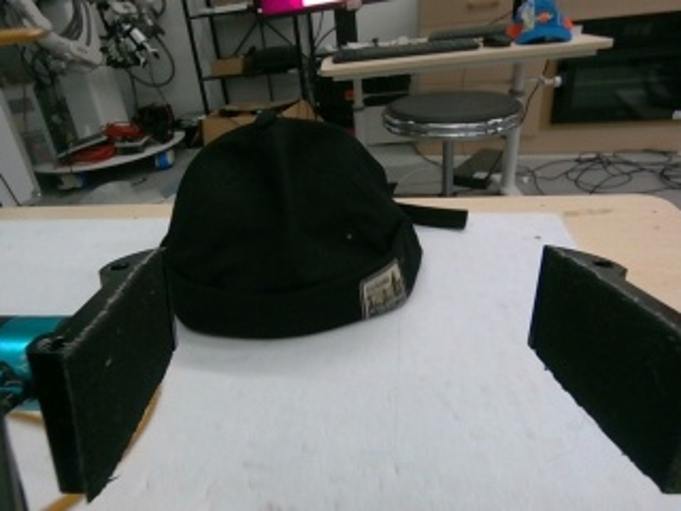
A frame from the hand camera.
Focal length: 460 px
i need the depth for the black cap seen at (284, 228)
Tell me briefly.
Answer:
Close to 28.0 centimeters.
i need the depth for point (77, 348)
Tell me briefly.
Answer:
Close to 6.2 centimeters.
i need the depth for point (537, 431)
Tell me briefly.
Answer:
Close to 20.9 centimeters.
